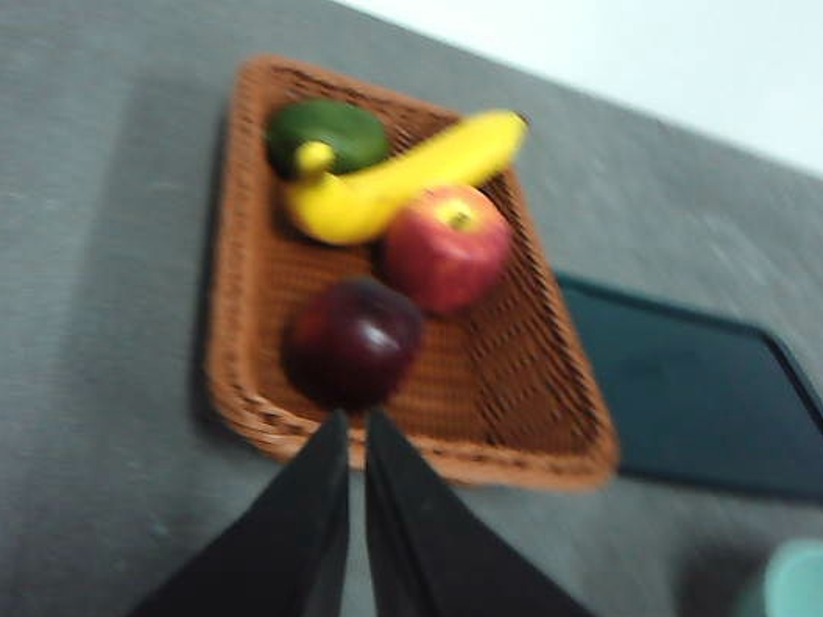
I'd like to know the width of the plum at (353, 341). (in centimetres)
6.1
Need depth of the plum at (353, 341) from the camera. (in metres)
0.318
